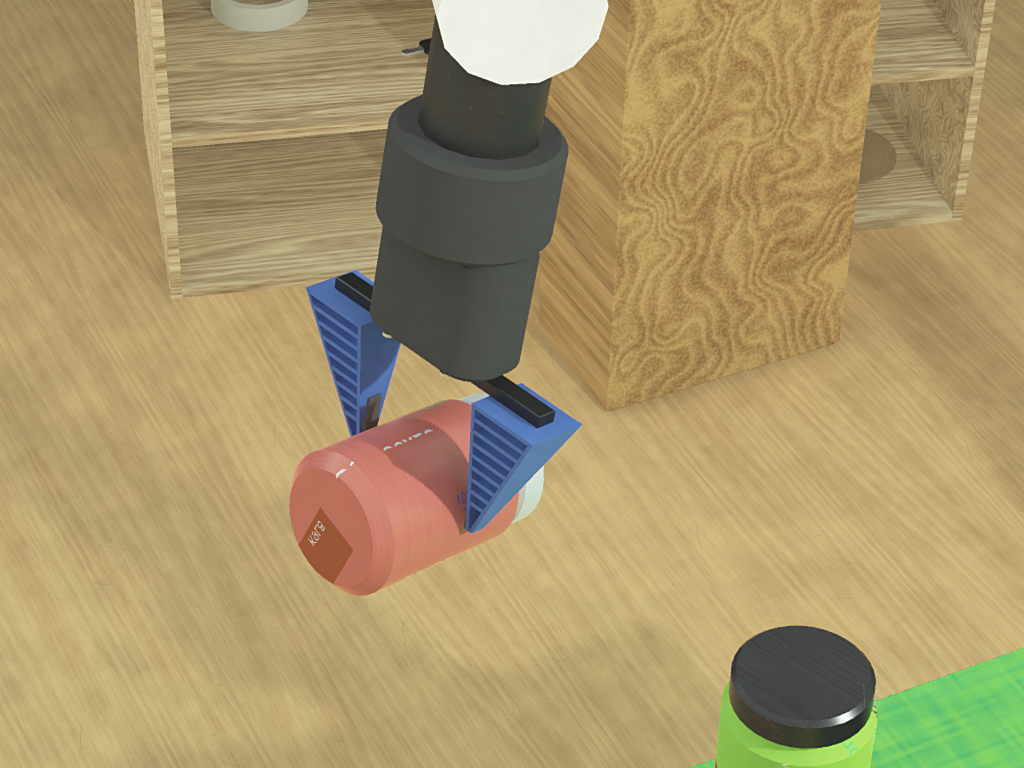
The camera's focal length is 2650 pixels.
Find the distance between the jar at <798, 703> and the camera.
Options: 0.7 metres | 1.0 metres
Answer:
1.0 metres
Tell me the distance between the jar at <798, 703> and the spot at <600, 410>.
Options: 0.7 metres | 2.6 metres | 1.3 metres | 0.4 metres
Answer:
1.3 metres
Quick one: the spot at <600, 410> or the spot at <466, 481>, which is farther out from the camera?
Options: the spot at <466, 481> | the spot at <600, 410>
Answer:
the spot at <600, 410>
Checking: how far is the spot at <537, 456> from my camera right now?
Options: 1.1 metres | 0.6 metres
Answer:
1.1 metres
